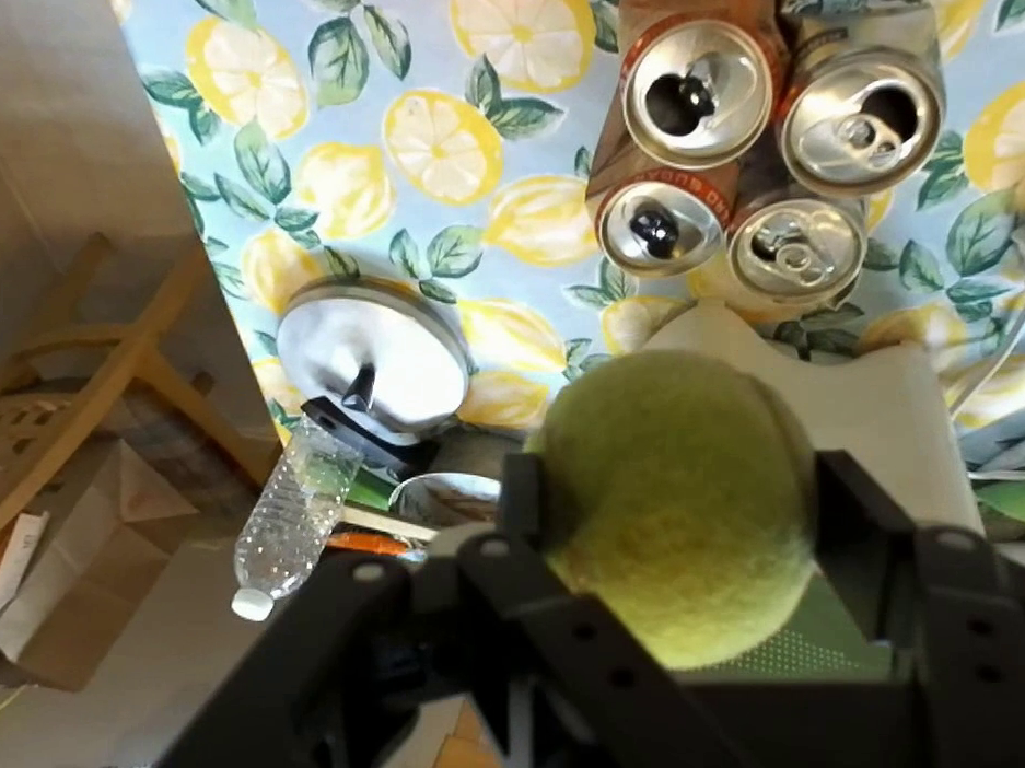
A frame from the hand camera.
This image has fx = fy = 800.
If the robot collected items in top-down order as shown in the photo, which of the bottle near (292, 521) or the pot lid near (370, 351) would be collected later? the bottle
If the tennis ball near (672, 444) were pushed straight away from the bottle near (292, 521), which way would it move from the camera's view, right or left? right
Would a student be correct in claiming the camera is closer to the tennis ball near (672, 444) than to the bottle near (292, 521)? yes
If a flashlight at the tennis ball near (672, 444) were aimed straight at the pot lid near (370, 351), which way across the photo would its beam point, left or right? left
